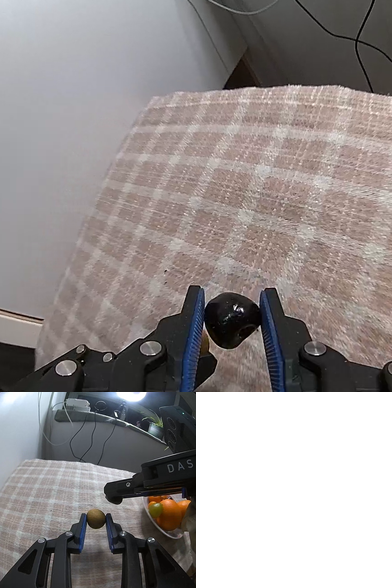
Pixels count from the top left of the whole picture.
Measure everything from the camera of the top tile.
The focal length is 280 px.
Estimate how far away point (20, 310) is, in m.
0.274
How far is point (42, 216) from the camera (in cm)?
28.4
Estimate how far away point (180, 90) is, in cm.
41.4
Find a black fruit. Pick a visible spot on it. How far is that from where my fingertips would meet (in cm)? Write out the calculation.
Where the fingertips would meet: pixel (231, 301), depth ≈ 12.9 cm
Black fruit: pixel (231, 320), depth ≈ 11.9 cm
Ahead = object depth − fingertip depth = 11.9 − 12.9 = -1.0 cm
Right of the fingertips ≈ 0.0 cm
Down from the fingertips ≈ 0.6 cm
Straight-line distance = √(ahead² + right² + down²) = √((-1.0)² + 0.0² + 0.6²) = 1.2 cm
